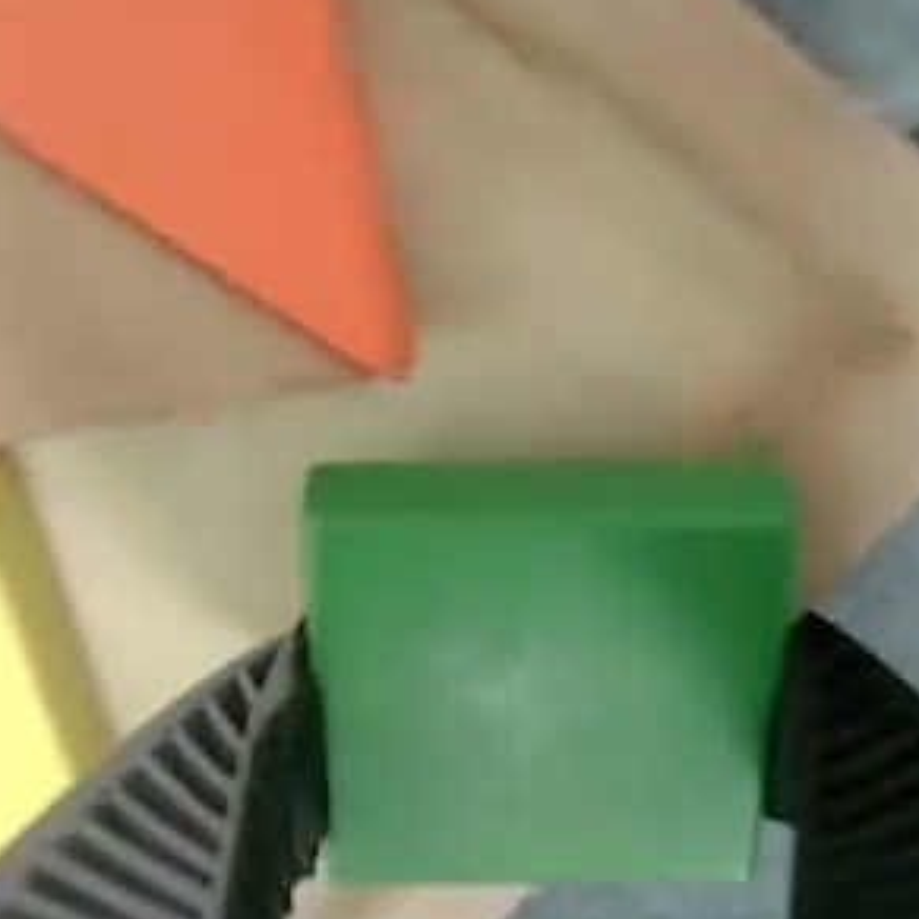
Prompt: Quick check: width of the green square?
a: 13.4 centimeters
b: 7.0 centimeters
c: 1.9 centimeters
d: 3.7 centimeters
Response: d: 3.7 centimeters

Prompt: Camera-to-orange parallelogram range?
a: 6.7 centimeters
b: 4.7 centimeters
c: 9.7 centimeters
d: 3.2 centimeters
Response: c: 9.7 centimeters

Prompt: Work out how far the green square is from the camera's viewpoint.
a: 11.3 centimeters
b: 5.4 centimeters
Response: a: 11.3 centimeters

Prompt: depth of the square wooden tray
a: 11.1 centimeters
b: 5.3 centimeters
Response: a: 11.1 centimeters

